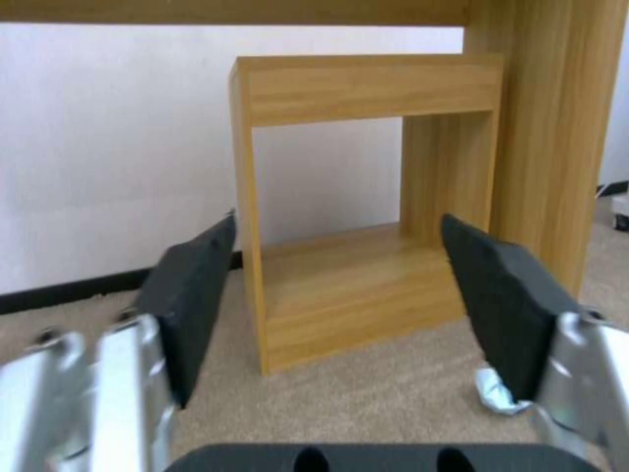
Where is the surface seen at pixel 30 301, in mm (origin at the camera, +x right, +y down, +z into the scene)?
(-889, 156, 970)

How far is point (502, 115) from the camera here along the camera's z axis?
834 millimetres

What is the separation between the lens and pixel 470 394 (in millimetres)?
630

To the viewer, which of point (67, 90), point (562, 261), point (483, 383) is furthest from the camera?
point (67, 90)

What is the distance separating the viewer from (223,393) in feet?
2.19

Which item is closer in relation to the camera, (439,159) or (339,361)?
(339,361)

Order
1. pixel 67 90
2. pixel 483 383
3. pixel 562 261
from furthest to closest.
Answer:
pixel 67 90 > pixel 562 261 > pixel 483 383

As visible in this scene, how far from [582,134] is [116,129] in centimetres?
121.6

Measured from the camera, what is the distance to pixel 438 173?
3.160ft

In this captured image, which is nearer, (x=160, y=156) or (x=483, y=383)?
(x=483, y=383)

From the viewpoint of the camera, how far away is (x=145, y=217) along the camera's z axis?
104.9 cm

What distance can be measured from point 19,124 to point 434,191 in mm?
1218

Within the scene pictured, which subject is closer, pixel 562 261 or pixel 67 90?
pixel 562 261

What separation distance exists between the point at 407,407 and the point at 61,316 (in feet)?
3.27

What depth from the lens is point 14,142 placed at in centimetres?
89.3

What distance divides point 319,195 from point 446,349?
0.67 m

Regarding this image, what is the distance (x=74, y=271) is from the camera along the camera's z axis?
1.00 metres

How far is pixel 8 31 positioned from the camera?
0.85 m

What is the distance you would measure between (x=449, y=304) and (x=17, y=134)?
1.25m

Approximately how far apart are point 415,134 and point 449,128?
169 millimetres

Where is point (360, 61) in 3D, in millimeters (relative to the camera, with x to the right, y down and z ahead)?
(86, -260, 638)

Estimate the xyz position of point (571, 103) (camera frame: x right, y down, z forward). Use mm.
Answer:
(535, -208, 669)

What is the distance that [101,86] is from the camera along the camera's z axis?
37.03 inches
